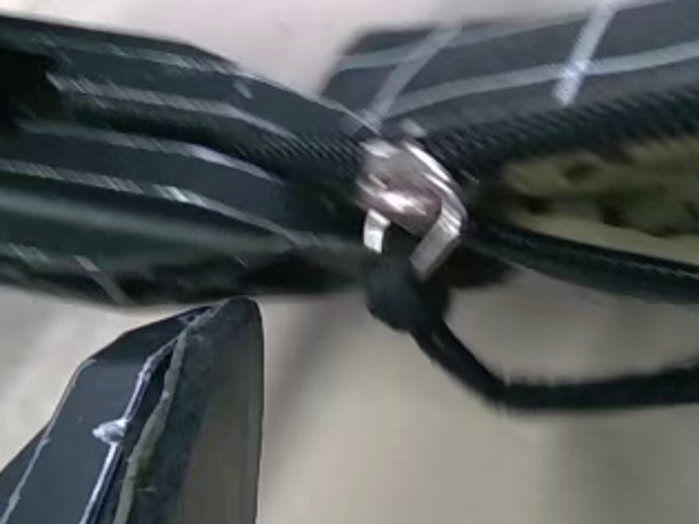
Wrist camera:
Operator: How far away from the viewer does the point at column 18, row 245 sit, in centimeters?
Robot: That's 11.0cm.
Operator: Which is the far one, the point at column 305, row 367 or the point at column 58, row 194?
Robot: It's the point at column 305, row 367.
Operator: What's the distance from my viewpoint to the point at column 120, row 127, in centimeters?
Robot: Depth: 11.0cm.
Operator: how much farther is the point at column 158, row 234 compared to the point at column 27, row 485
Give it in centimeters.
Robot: The gap is 3.9cm.
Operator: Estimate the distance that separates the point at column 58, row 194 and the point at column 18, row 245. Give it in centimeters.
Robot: Estimated: 0.9cm.
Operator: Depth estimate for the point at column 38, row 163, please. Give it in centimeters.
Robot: Approximately 10.9cm.
